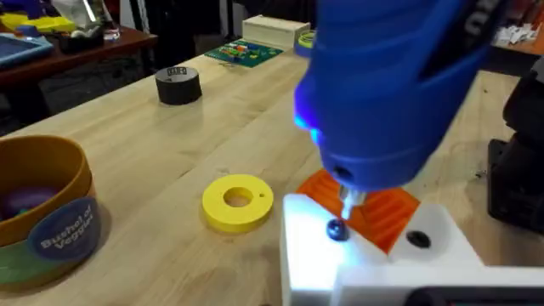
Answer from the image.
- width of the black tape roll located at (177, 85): 8 centimetres.
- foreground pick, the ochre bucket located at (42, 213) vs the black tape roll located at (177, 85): The ochre bucket.
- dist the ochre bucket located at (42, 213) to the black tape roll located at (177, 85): 38 centimetres.
